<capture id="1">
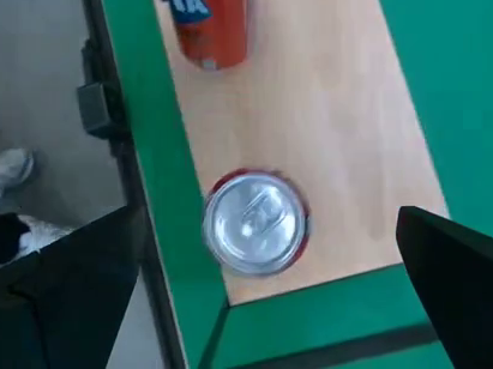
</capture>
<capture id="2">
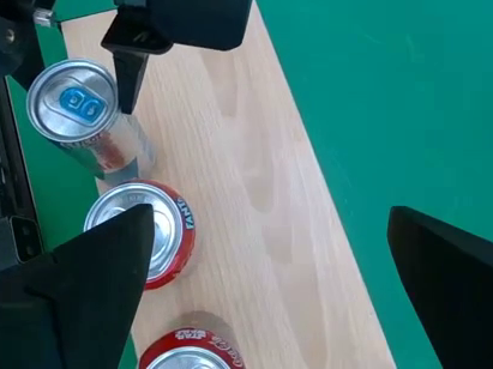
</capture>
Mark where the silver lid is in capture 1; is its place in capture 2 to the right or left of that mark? left
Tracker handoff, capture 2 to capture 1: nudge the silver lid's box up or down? down
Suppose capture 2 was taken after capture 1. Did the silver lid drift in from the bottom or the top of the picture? the bottom
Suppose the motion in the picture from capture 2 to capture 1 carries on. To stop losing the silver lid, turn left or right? right
